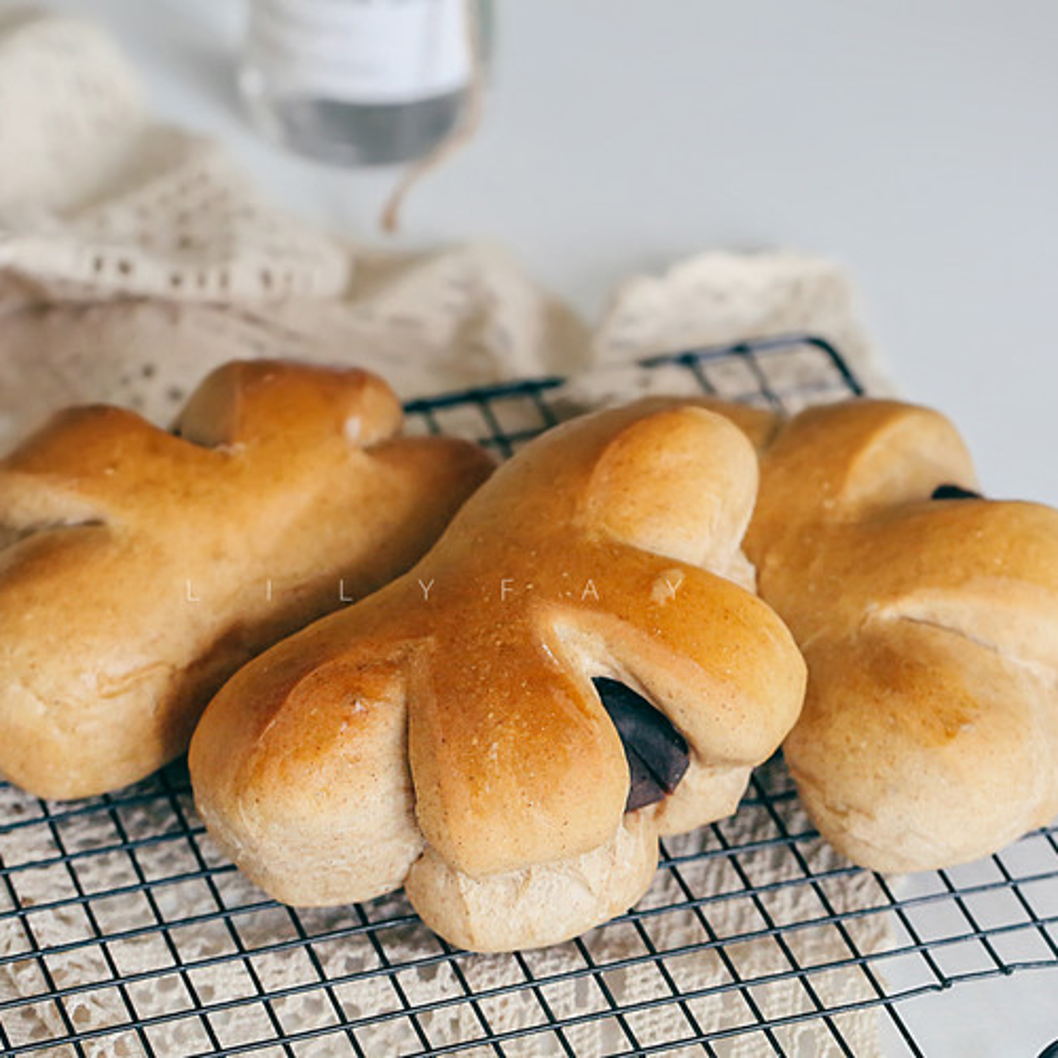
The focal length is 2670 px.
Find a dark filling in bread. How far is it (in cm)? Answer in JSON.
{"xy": [644, 743], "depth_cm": 62.9}
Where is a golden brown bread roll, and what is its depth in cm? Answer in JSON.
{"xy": [515, 699], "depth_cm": 61.0}
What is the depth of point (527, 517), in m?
0.651
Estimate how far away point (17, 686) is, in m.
0.650
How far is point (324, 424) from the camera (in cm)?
70.1
